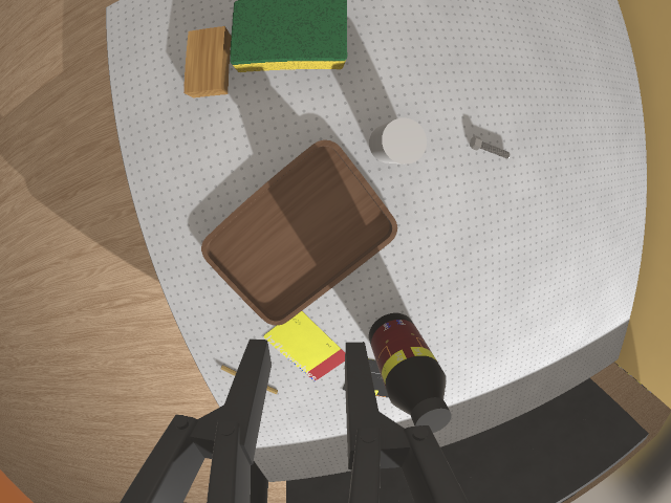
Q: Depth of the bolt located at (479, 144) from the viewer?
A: 27.1 cm
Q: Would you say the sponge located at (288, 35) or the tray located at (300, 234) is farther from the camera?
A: the tray
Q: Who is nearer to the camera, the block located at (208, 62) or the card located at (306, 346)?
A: the block
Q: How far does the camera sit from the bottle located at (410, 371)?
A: 23.7 cm
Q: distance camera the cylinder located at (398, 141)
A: 22.8 cm
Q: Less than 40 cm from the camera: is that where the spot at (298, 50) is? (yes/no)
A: yes
